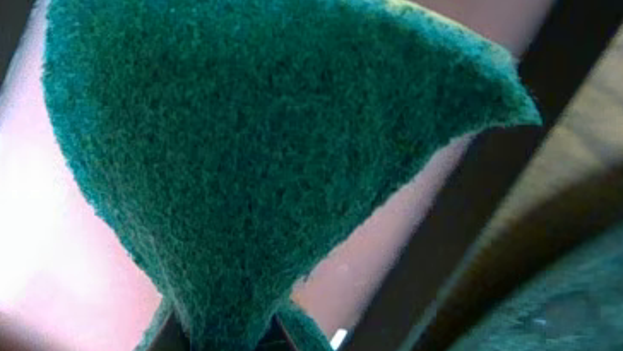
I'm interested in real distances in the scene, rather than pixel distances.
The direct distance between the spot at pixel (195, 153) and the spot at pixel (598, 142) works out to 0.198 metres.
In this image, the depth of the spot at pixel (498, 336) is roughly 0.243 metres.
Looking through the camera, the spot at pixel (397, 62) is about 0.072 metres away.
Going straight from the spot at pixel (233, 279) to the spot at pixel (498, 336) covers 0.194 metres.
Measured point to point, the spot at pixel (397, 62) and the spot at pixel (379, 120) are 0.008 metres apart.
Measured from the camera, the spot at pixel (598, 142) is 0.228 metres away.
